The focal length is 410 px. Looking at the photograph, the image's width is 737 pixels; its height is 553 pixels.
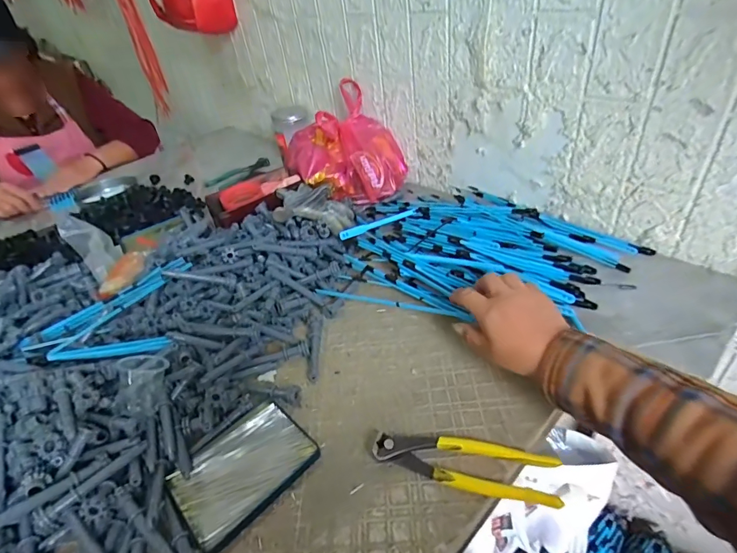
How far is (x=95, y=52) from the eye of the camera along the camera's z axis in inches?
76.81

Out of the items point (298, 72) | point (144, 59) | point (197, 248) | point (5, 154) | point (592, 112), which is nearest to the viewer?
point (592, 112)

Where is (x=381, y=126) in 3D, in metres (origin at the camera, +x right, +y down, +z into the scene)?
(0.025, -0.295, 0.814)

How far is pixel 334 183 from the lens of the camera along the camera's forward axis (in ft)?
2.481

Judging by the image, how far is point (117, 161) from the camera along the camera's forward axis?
1.121 metres

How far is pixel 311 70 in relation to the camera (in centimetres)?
89.0

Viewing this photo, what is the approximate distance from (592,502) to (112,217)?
0.962 meters

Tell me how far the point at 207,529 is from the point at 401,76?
28.03 inches

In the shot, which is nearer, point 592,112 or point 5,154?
point 592,112

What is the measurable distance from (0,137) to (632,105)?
136.7cm

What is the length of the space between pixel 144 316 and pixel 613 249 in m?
0.628

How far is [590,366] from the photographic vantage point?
344 millimetres

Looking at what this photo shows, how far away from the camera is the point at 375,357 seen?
1.654 ft

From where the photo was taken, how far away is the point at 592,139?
1.831 ft

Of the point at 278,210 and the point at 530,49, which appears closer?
the point at 530,49

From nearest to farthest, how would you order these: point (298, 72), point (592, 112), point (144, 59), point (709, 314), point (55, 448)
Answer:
point (55, 448) → point (709, 314) → point (592, 112) → point (298, 72) → point (144, 59)

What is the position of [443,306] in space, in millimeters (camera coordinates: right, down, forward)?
(96, 38, 530)

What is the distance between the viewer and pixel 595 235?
0.602 metres

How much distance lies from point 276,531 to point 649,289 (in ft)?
1.664

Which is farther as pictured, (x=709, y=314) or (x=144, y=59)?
(x=144, y=59)

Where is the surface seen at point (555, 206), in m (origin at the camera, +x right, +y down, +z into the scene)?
(0.292, -0.110, 0.645)

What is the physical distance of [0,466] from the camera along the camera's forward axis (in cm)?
39.2
